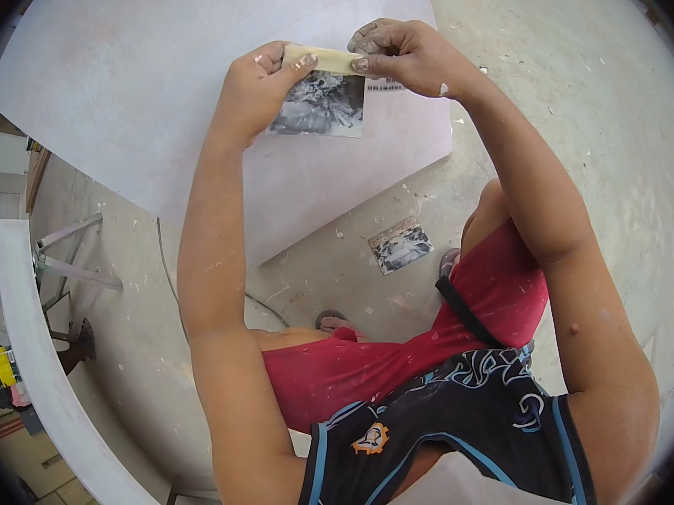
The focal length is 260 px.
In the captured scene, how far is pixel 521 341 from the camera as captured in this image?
0.314 m

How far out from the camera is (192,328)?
0.735ft

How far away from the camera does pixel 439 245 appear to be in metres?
0.610

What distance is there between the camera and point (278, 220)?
534mm

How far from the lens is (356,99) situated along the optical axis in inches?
9.53

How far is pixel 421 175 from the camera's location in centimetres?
60.7

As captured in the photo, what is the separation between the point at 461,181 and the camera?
0.588m

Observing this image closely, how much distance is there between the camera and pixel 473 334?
0.318m
